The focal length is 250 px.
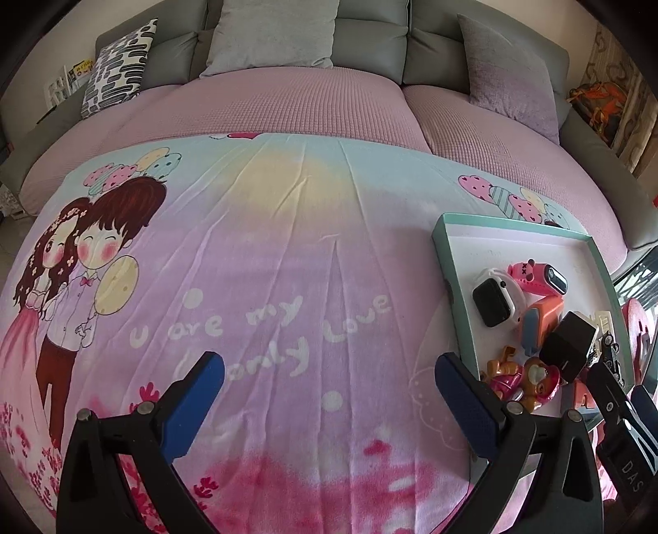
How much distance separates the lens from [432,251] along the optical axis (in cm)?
21.9

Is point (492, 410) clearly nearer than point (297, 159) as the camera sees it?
Yes

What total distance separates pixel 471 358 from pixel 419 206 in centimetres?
16.5

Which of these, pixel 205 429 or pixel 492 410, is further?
pixel 205 429

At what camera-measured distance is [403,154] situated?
299 millimetres

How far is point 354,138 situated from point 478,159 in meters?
0.23

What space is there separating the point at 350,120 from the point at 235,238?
0.30 metres

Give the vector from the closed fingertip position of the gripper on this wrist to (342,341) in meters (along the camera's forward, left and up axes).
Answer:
(0.048, -0.011, -0.008)

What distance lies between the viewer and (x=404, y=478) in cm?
12.8

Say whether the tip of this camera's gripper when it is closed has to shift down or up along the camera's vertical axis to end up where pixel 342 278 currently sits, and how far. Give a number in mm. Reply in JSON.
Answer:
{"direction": "up", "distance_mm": 38}

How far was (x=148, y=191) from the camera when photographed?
0.24m

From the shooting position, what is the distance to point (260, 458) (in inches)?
5.27

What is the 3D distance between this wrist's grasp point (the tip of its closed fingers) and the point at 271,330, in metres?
0.06

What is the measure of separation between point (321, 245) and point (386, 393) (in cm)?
13.1

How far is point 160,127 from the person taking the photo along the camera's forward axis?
35.5cm

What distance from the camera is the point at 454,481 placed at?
0.411 feet

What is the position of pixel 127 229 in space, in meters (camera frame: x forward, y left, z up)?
(0.212, 0.223, 0.059)

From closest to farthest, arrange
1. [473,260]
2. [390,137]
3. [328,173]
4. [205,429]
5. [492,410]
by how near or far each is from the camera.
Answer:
1. [492,410]
2. [205,429]
3. [473,260]
4. [328,173]
5. [390,137]

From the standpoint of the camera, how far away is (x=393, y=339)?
17.9cm

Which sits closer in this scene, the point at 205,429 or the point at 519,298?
the point at 205,429

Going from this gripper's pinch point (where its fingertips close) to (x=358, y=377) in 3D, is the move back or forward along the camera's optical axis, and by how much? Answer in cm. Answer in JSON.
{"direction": "forward", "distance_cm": 3.5}

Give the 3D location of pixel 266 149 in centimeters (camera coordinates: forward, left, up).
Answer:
(28.5, 7.9, 17.2)

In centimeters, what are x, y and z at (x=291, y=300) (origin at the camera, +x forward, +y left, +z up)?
(19.2, 2.8, -1.3)

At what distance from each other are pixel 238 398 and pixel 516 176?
545mm

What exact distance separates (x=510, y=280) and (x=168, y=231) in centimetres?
32.9

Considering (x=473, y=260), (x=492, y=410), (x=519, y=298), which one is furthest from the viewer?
(x=473, y=260)

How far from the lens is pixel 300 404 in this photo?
155 mm
